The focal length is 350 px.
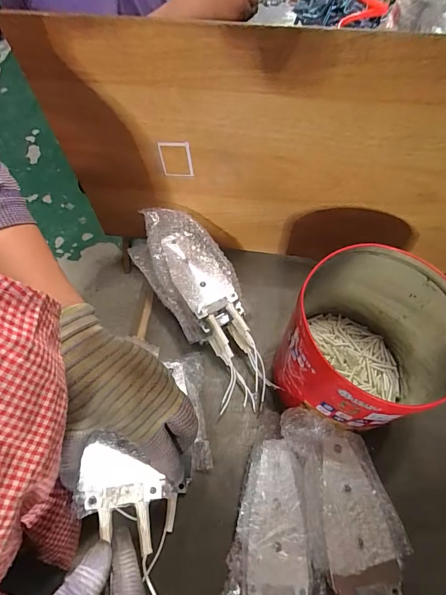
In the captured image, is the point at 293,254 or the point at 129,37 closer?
the point at 129,37

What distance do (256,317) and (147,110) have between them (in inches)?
10.70

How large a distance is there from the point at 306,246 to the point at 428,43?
25.6cm

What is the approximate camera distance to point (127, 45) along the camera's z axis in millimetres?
306

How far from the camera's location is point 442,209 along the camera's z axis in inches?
16.44

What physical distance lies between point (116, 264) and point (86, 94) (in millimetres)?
1136

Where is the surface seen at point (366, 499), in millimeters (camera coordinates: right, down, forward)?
(140, 197, 334)

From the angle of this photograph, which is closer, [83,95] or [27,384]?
[27,384]

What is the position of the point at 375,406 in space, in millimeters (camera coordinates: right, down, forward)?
(122, 88, 279)

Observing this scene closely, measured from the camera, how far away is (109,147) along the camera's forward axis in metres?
0.392

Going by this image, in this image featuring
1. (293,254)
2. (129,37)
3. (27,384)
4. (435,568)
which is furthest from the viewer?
(293,254)

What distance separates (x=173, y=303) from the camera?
43.7cm

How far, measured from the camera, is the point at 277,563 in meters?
0.311

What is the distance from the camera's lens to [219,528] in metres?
0.352

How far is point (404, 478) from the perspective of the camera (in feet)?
1.232

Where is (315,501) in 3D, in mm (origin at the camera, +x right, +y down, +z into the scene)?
(87, 193, 321)

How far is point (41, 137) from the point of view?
73.80 inches

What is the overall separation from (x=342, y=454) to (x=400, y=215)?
28.3 cm

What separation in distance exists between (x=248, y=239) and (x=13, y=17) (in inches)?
12.88

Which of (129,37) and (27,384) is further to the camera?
(129,37)

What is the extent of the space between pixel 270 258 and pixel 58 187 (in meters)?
1.551

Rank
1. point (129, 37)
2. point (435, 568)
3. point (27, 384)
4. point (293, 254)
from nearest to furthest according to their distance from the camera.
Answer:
1. point (27, 384)
2. point (129, 37)
3. point (435, 568)
4. point (293, 254)

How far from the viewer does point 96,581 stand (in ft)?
0.725
